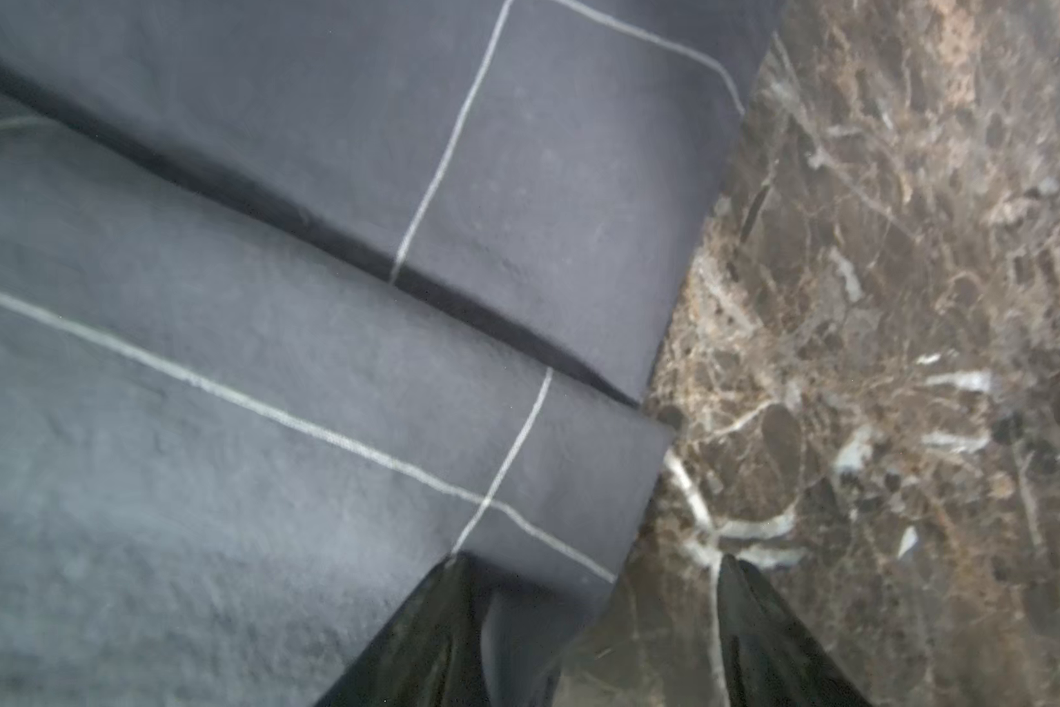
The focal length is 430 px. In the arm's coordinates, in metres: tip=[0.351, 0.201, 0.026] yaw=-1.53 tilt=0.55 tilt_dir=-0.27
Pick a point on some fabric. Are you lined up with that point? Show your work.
Fabric: pixel (463, 106)
Where the gripper would land: (589, 571)
Error right in the image: about -0.030 m
Error up in the image: about 0.095 m
Image right, in the arm's axes = (cos(yaw), sin(yaw)) = (cos(-1.53), sin(-1.53)) = (0.041, -0.999)
Image up, in the arm's axes = (-sin(yaw), cos(yaw)) = (0.999, 0.041)
Move = error right * image right + error up * image up = -0.030 * (0.041, -0.999) + 0.095 * (0.999, 0.041) = (0.094, 0.034) m
New position = tip + move = (0.351, 0.201) + (0.094, 0.034) = (0.445, 0.235) m
Length of the move = sqrt(0.094^2 + 0.034^2) = 0.100 m
Lined up (within 0.02 m)? 0.100 >= 0.02, so no
